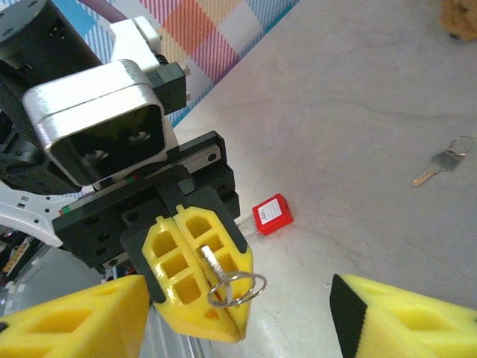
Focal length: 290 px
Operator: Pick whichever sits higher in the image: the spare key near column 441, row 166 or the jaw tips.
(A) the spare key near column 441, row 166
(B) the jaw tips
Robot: (A)
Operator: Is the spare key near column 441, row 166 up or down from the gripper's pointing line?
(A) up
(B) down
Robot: (B)
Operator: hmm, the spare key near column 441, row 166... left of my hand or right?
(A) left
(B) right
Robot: (B)
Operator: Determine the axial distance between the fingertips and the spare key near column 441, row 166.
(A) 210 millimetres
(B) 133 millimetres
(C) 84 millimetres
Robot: (A)
